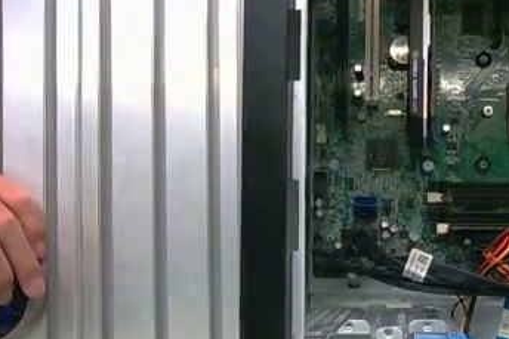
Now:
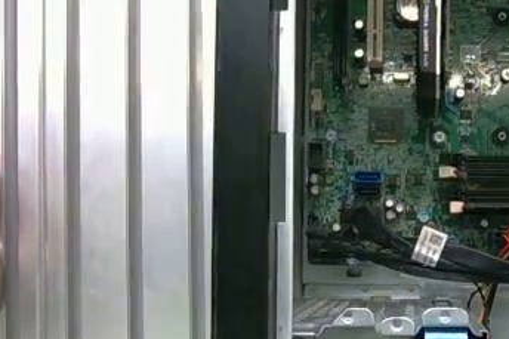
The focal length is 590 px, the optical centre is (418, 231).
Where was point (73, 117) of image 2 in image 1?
[105, 147]
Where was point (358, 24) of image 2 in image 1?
[357, 67]
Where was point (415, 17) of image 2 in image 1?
[406, 61]
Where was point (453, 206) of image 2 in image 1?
[440, 227]
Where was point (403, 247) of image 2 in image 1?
[395, 265]
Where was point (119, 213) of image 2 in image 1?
[146, 232]
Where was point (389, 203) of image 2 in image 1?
[384, 224]
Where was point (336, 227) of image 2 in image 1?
[338, 245]
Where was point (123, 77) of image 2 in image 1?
[149, 112]
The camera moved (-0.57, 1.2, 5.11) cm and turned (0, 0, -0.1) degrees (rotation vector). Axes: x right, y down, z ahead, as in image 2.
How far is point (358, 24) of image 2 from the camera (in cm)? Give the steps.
In image 1: (357, 67)
Lens distortion: small
With the camera's turn undone = (357, 67) rotated by (0, 0, 0.1) degrees = (357, 67)
Parallax in y = 67 - 24 = 43 px
Pixels from centre = 67 - 231 = -164 px
Depth = (focal length · move down - pixels from centre · move ahead) / parallax = (590 · 1.2 - (-164) · 5.11) / 43 = (708 - (-838.04)) / 43 = 1546.04 / 43 = 36.0 cm
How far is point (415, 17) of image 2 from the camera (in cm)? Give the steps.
In image 1: (406, 61)
Lens distortion: small
With the camera's turn undone = (406, 61) rotated by (0, 0, 0.1) degrees = (406, 61)
Parallax in y = 61 - 17 = 44 px
Pixels from centre = 61 - 231 = -170 px
Depth = (focal length · move down - pixels from centre · move ahead) / parallax = (590 · 1.2 - (-170) · 5.11) / 44 = (708 - (-868.7)) / 44 = 1576.7 / 44 = 35.8 cm
